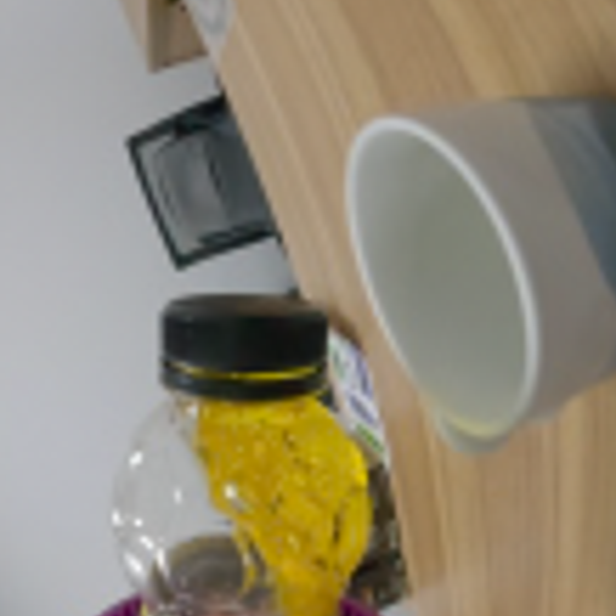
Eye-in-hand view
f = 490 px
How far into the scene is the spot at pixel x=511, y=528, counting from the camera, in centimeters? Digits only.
29.7
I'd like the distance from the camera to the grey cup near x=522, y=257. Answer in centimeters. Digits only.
8.5
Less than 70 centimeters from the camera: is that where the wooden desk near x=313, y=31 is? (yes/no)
yes
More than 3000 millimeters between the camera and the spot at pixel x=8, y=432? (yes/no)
no
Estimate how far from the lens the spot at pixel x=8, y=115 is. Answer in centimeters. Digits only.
144.0
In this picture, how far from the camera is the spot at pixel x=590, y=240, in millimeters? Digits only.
91
